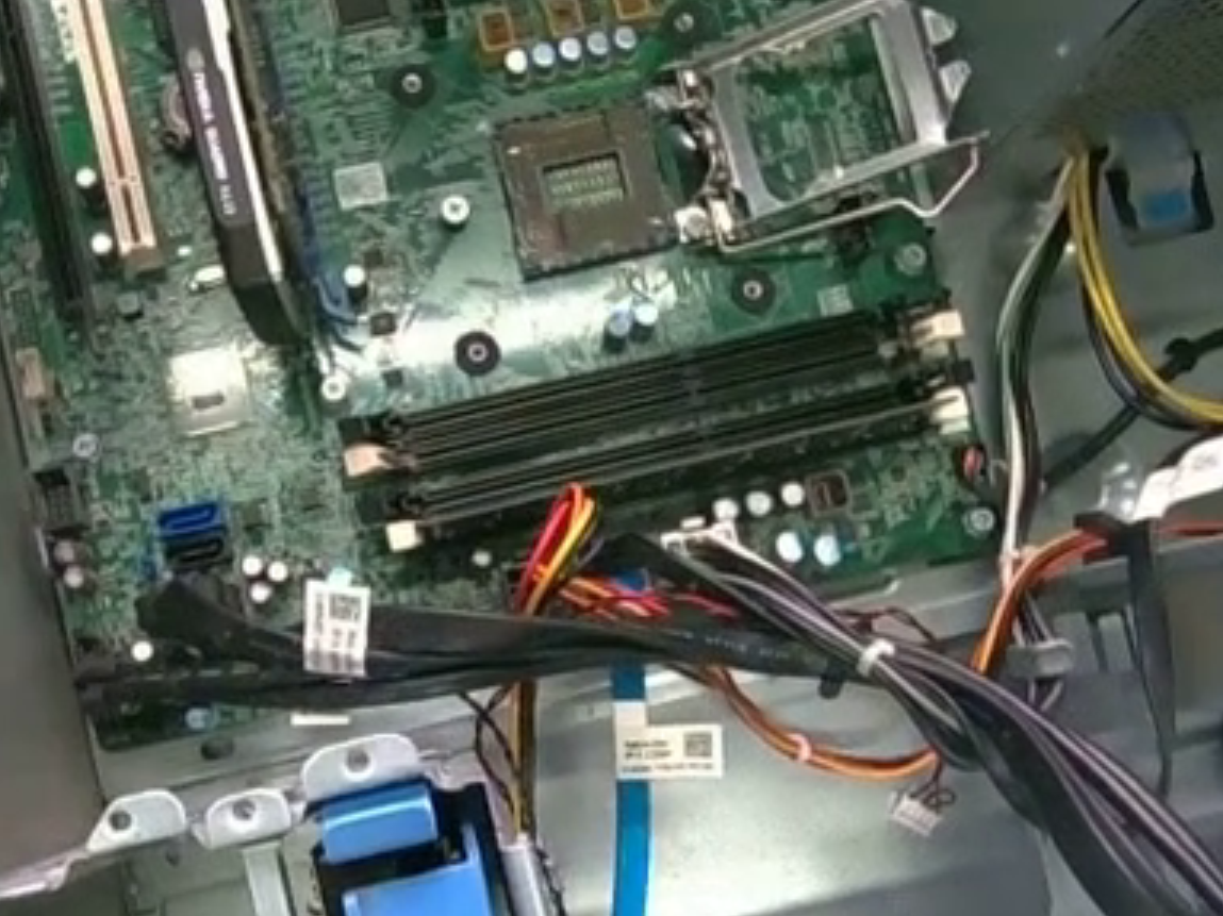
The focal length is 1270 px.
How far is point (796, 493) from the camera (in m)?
0.321
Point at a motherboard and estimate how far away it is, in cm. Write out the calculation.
Position in the image: (416, 202)
Edge pixels: (2, 314), (945, 114)
Size in pixels = sqrt((945 - 2)^2 + (314 - 114)^2) = 964 px
Physical size ≈ 24.6 cm
Distance = focal length * physical size / size in pixels = 1270 * 24.6 / 964 = 32.4 cm
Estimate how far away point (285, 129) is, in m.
0.319
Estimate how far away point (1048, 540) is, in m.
0.342
